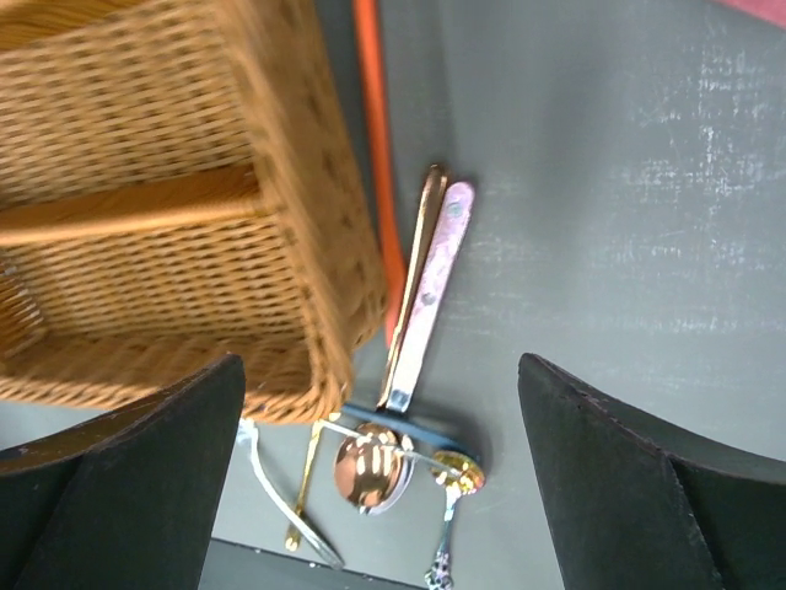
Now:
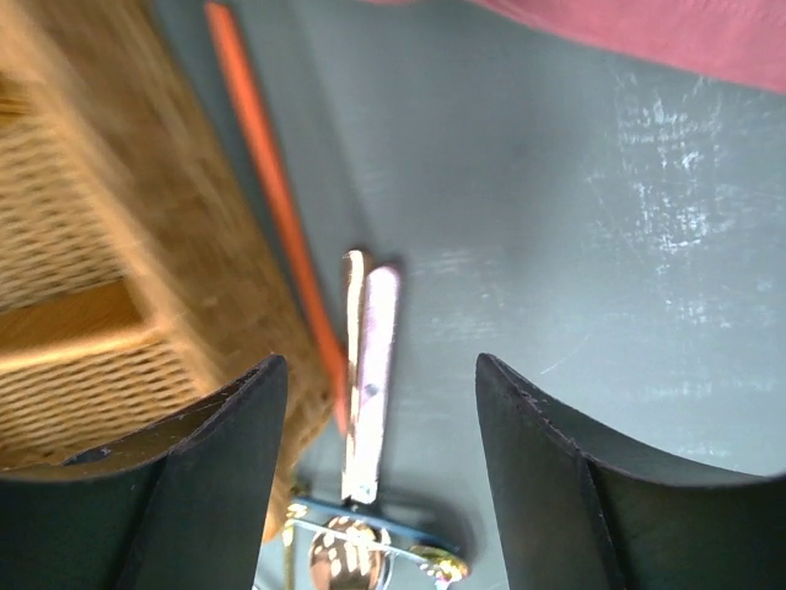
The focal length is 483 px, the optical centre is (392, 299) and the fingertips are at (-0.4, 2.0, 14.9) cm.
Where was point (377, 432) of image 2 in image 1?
[423, 343]
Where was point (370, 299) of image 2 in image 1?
[443, 212]
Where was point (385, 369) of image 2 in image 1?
[444, 280]
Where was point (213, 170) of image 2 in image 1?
[320, 73]
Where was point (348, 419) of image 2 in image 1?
[393, 332]
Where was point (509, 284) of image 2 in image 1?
[571, 212]
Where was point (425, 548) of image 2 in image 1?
[448, 455]
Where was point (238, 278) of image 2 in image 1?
[332, 179]
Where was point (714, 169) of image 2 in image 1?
[779, 120]
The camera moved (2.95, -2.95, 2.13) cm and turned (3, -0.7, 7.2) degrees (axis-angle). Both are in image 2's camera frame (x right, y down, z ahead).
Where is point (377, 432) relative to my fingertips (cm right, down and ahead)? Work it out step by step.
Match in image 1: (423, 343)
Lens distortion: small
Corrected for the turn = (423, 343) rotated by (-3, 0.7, -7.2) degrees = (436, 364)
Parallax in y = 364 - 432 = -68 px
Pixels from centre = 364 - 299 = 65 px
Depth = (focal length * move down - pixels from centre * move ahead) / parallax = (483 * (-2.95) - 65 * 2.13) / (-68) = (-1424.85 - 138.45) / (-68) = -1563.3 / (-68) = 23.0 cm
Right of the camera = (x - centre x) * depth / focal length = (377 - 392) * 23.0 / 483 = -0.7 cm
Down from the camera = (y - centre y) * depth / focal length = (432 - 299) * 23.0 / 483 = 6.3 cm
From the fingertips = (right, down, depth) - fingertips = (-0.7, 6.3, 23.0) - (-0.4, 2.0, 14.9) = (-0.3, 4.3, 8.1) cm
Between the fingers? no
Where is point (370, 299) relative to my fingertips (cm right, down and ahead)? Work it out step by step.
Match in image 1: (443, 212)
Lens distortion: small
Corrected for the turn = (443, 212) rotated by (-3, 0.7, -7.2) degrees = (439, 232)
Parallax in x = 439 - 370 = 69 px
Pixels from centre = 439 - 392 = 47 px
Depth = (focal length * move right - pixels from centre * move ahead) / parallax = (483 * 2.95 - 47 * 2.13) / 69 = (1424.85 - 100.11) / 69 = 1324.74 / 69 = 19.2 cm
Right of the camera = (x - centre x) * depth / focal length = (370 - 392) * 19.2 / 483 = -0.9 cm
Down from the camera = (y - centre y) * depth / focal length = (299 - 299) * 19.2 / 483 = 0.0 cm
From the fingertips = (right, down, depth) - fingertips = (-0.9, 0.0, 19.2) - (-0.4, 2.0, 14.9) = (-0.5, -2.0, 4.3) cm
Between the fingers? no
